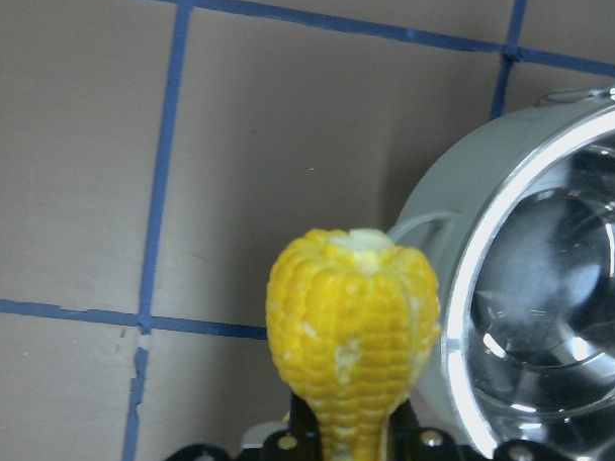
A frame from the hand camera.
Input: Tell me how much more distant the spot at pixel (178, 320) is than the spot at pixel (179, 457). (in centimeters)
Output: That's about 25.1 cm.
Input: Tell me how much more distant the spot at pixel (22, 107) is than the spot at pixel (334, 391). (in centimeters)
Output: That's about 20.2 cm.
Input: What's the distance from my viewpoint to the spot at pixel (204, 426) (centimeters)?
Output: Looks like 37.4 cm.
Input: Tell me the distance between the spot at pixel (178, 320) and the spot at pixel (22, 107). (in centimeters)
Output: Approximately 18.4 cm.
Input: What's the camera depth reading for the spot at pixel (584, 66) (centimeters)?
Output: Maybe 35.0 cm.
